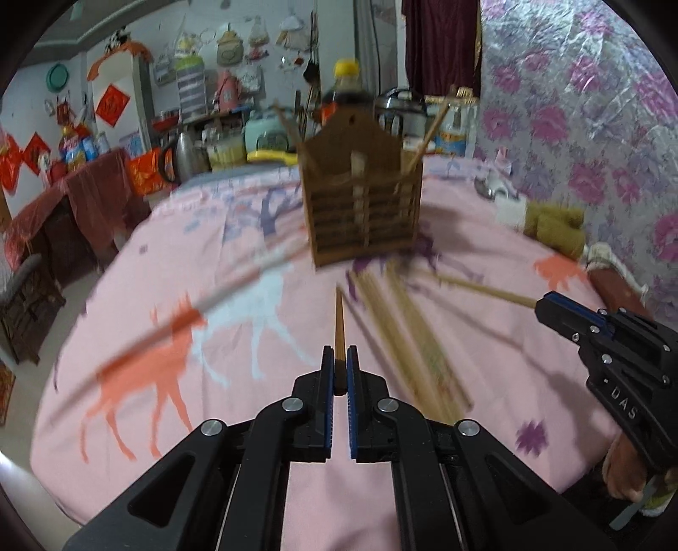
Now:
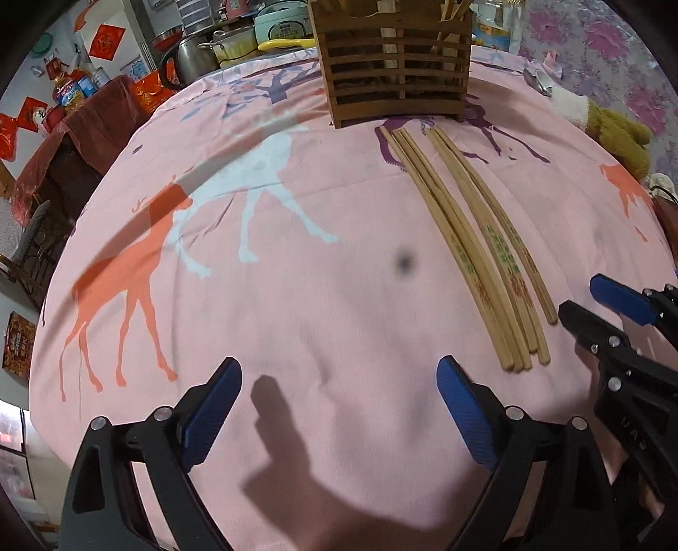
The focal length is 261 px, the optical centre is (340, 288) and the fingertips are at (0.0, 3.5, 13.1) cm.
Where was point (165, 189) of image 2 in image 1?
[185, 309]
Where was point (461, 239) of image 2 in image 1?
[404, 359]
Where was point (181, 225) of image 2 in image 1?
[201, 342]
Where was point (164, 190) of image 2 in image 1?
[183, 310]
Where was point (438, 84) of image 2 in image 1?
[394, 229]
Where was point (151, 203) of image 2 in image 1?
[174, 320]
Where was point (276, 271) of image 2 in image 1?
[280, 385]
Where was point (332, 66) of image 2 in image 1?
[315, 221]
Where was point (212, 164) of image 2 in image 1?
[221, 293]
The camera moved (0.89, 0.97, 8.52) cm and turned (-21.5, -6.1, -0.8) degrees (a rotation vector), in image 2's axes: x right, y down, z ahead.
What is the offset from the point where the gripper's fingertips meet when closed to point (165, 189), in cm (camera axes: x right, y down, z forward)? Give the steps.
Same point in image 1: (185, 309)
Lens distortion: too large to triangulate
Estimated depth: about 19.0 cm
Right of the camera: about -16.2 cm
Down from the camera: about -9.2 cm
From the fingertips = (right, down, depth) - fingertips = (-16.2, -9.2, 19.0) - (0.0, 3.5, 13.1) = (-16.2, -12.7, 5.9) cm
Between the fingers? no
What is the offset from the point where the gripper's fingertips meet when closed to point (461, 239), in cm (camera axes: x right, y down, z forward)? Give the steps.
Same point in image 1: (404, 359)
Lens distortion: too large to triangulate
Estimated depth: about 14.7 cm
Right of the camera: about 7.5 cm
Down from the camera: about -3.0 cm
From the fingertips = (right, down, depth) - fingertips = (7.5, -3.0, 14.7) - (0.0, 3.5, 13.1) = (7.5, -6.5, 1.6) cm
Between the fingers? no
